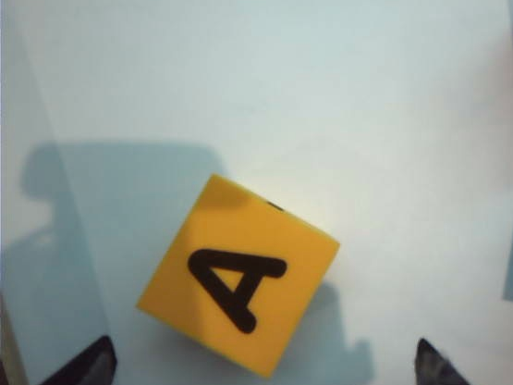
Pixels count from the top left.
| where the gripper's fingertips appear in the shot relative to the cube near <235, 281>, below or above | below |
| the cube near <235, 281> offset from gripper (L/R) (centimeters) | left: 1.3 |
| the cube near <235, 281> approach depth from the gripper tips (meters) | 0.039 |
